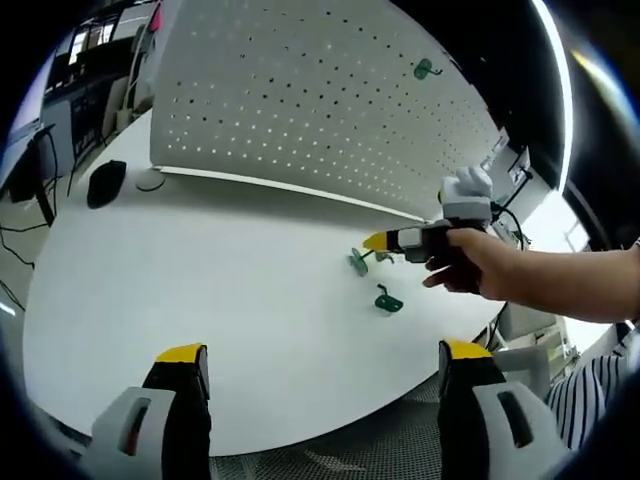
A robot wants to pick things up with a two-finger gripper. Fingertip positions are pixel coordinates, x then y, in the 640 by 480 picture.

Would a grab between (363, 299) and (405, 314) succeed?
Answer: Yes

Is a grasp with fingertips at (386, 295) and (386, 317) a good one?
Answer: Yes

